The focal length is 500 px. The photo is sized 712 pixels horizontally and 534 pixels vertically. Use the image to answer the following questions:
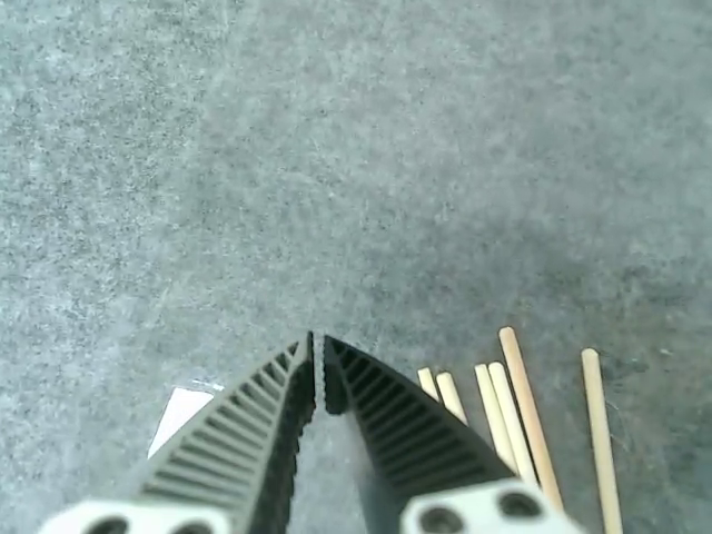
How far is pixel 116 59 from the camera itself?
0.202 meters

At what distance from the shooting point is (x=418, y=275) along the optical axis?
0.194 m

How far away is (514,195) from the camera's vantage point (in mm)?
195

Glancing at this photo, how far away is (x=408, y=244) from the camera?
0.195 metres

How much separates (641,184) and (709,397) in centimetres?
8.4

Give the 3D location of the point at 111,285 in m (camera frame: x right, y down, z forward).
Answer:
(-0.095, 0.007, 0.198)

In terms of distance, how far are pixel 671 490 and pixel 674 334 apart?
0.058 metres

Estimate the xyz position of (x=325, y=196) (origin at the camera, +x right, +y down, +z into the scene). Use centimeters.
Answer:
(-1.2, -2.8, 19.7)

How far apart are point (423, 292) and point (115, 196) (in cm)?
12.8

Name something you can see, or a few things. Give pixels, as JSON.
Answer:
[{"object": "white scrap", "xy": [179, 415]}]

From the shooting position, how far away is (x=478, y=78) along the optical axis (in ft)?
0.649

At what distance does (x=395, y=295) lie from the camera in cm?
19.4

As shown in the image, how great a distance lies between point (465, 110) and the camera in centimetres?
19.7

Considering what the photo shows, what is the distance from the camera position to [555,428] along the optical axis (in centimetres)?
19.0

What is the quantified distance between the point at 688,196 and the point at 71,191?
240 millimetres
